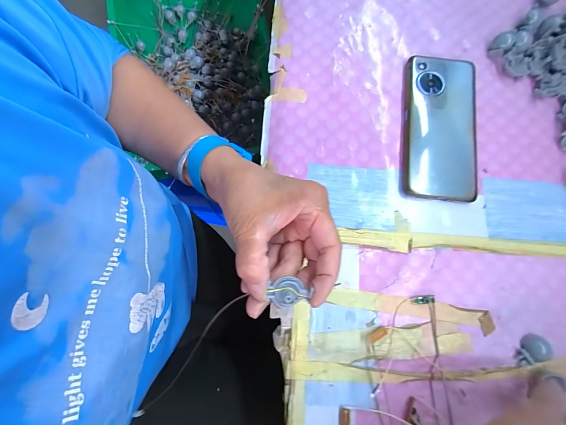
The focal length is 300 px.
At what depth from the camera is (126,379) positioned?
23.9cm

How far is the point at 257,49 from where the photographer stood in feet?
2.448

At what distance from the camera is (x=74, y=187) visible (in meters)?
0.194

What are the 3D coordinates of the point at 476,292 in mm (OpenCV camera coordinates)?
(195, 81, 297)

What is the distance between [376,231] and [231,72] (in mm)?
580

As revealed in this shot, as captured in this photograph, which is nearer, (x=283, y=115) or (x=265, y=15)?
(x=283, y=115)

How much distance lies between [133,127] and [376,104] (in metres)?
0.263

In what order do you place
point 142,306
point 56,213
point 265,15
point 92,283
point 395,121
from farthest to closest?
point 265,15 > point 395,121 > point 142,306 > point 92,283 > point 56,213

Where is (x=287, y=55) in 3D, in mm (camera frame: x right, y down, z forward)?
(5, -188, 355)

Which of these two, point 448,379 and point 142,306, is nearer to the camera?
point 142,306

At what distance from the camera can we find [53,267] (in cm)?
18.6

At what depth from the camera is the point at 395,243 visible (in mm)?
303

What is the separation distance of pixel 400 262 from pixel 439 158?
122mm

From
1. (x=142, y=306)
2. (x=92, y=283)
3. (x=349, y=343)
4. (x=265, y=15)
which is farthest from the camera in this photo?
(x=265, y=15)

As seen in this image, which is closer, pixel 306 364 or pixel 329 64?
pixel 306 364

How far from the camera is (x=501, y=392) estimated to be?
0.283 m

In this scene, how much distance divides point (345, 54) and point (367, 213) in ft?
0.626

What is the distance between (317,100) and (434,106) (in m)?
0.130

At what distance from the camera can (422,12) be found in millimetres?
364

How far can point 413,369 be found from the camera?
0.289m

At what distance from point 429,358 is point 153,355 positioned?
0.900 feet

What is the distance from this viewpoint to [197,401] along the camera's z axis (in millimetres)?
389

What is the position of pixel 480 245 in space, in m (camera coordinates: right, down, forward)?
(0.204, 0.034, 0.305)
